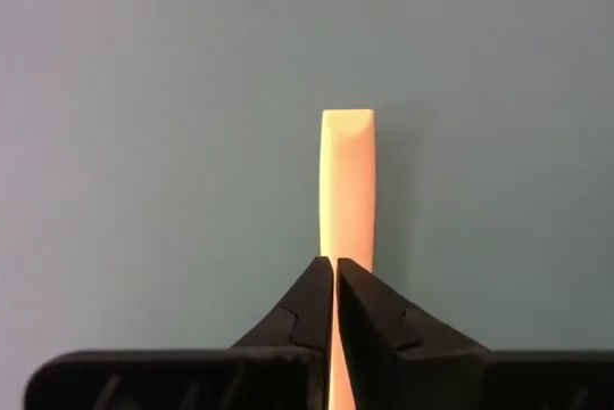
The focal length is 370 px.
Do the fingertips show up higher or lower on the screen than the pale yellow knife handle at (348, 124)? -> lower
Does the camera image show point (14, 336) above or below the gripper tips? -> below
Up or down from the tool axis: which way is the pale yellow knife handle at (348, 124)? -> up
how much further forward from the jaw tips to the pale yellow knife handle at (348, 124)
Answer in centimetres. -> 3.1 cm
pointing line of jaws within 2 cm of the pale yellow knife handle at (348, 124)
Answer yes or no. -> no
